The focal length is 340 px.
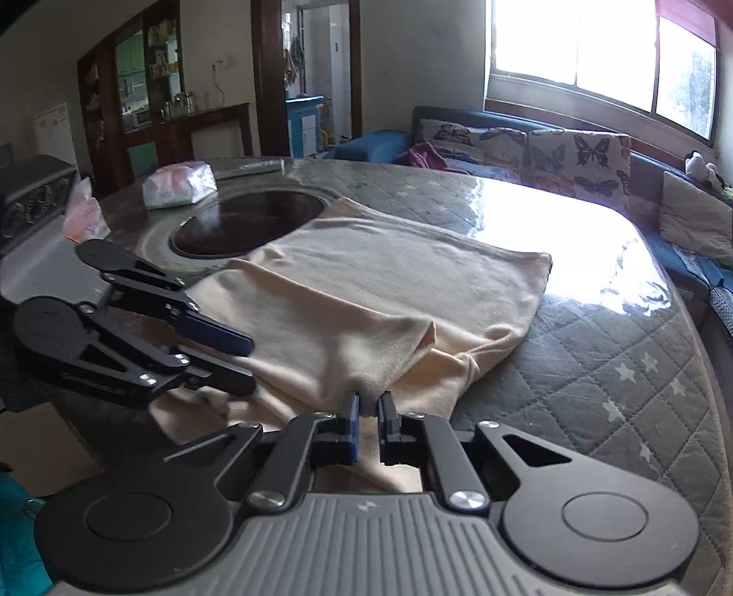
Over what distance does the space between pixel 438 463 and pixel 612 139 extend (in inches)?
80.71

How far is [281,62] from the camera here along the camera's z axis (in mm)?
2032

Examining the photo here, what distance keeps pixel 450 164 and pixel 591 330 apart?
1.54 metres

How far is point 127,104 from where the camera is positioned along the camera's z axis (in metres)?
2.99

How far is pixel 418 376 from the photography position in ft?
0.66

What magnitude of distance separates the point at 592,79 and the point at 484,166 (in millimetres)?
1537

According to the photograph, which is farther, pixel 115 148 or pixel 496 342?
pixel 115 148

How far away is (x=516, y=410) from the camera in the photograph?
0.668 ft

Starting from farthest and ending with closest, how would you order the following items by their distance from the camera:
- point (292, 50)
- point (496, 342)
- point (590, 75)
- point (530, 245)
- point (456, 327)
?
point (292, 50) > point (590, 75) > point (530, 245) > point (456, 327) > point (496, 342)

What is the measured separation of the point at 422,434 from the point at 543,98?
2.78 meters

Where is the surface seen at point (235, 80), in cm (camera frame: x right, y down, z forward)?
(-101.1, -182.7, 202.0)

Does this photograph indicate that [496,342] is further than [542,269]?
No

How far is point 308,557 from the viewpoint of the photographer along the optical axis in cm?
4.4

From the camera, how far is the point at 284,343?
235 millimetres

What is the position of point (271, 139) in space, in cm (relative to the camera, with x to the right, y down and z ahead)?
(-76.0, -141.3, 238.6)

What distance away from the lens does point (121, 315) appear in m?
0.28

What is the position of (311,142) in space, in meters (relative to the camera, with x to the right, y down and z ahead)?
(-0.590, -1.854, 3.272)

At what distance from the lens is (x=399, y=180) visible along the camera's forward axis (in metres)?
0.58

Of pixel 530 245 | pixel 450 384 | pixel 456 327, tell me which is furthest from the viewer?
pixel 530 245

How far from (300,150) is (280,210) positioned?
309.1 cm

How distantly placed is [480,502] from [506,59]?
2961 millimetres

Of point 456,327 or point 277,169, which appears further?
point 277,169

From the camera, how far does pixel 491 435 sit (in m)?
0.08
